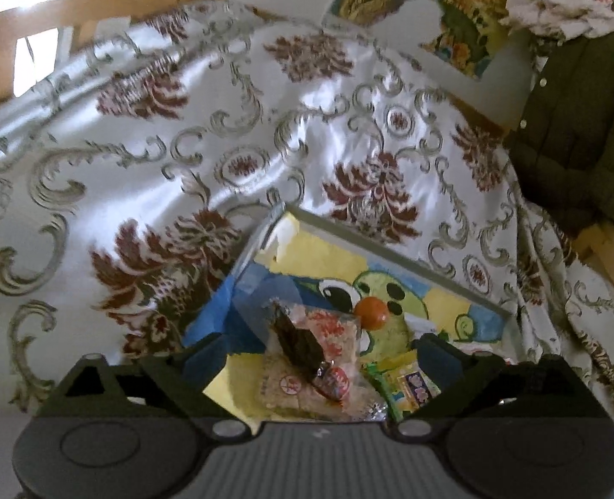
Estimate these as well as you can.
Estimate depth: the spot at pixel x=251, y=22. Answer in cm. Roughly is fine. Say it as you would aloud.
Sixty-four centimetres

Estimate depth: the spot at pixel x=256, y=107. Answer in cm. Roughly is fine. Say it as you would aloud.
Forty-two centimetres

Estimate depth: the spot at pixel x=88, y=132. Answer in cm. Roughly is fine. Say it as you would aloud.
Twenty-five centimetres

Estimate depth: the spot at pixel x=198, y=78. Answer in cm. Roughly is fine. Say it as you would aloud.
Forty centimetres

